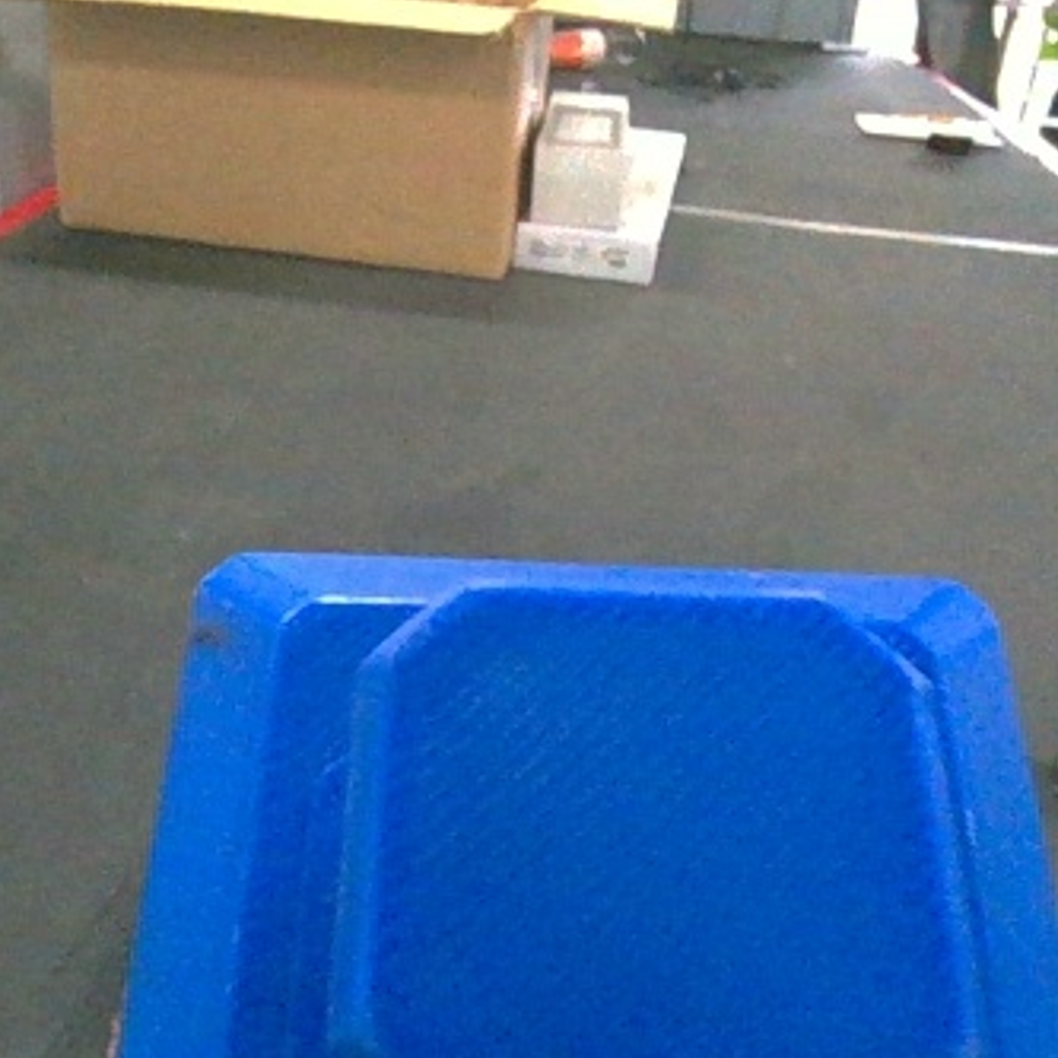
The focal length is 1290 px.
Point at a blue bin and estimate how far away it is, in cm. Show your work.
Pixel: (598, 942)
Opposite edges: (141, 922), (1056, 922)
Apparent size = 1056 - 141 = 915 px
Real size ~ 4.8 cm
Distance from the camera = focal length * real size / apparent size = 1290 * 4.8 / 915 = 6.8 cm
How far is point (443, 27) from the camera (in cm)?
103.7
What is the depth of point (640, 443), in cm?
95.5
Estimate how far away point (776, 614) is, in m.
0.07
